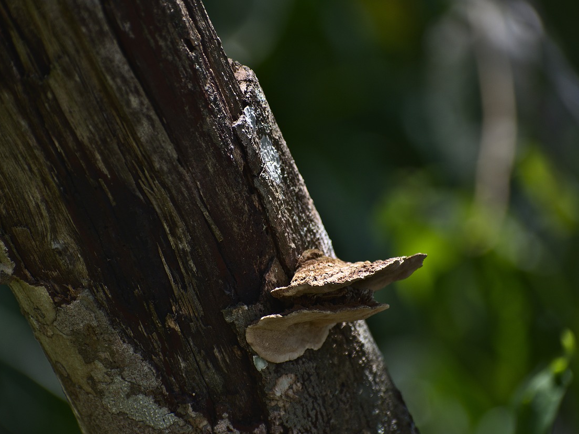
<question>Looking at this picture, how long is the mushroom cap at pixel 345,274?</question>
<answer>60 mm.</answer>
